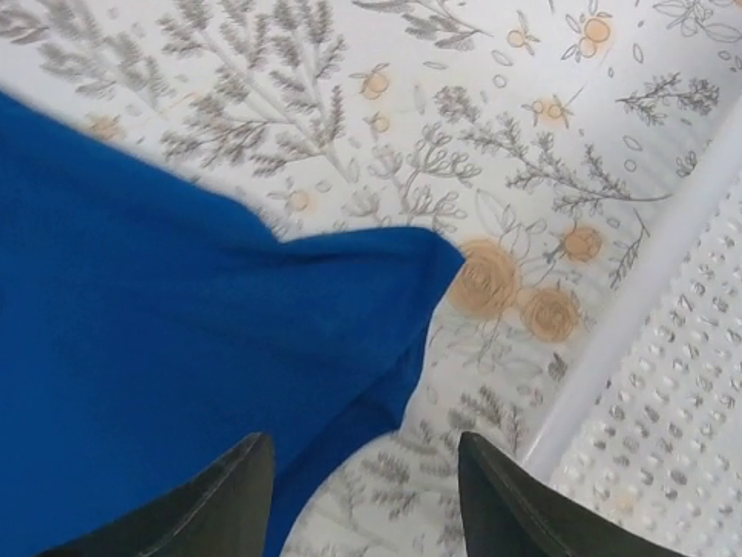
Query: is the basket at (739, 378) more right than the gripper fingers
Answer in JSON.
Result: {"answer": true}
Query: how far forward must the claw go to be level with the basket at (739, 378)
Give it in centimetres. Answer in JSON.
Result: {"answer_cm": 11.8}
